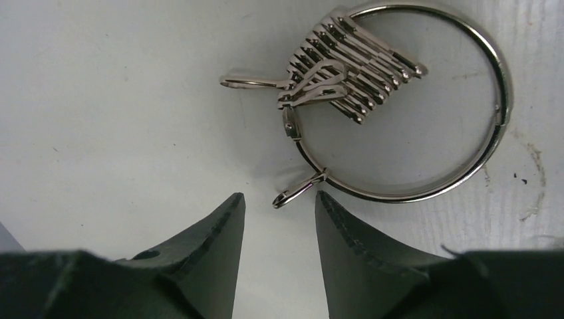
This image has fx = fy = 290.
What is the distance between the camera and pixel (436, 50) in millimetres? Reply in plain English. By my estimate, pixel (436, 50) is 98 mm from the camera.
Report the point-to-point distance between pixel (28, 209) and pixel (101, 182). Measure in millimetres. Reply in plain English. The distance of pixel (28, 209) from pixel (101, 182) is about 190 mm.
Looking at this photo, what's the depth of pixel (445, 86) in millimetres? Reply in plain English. The depth of pixel (445, 86) is 103 mm.
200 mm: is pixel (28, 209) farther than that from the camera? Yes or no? yes
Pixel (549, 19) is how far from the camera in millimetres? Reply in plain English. In this image, the depth of pixel (549, 19) is roughly 84 mm.
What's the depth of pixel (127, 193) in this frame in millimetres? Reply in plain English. From the viewpoint of this photo, pixel (127, 193) is 229 mm away.
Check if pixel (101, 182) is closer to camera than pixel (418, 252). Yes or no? no
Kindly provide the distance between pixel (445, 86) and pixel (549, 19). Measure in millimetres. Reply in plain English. The Euclidean distance from pixel (445, 86) to pixel (549, 19) measures 31 mm.
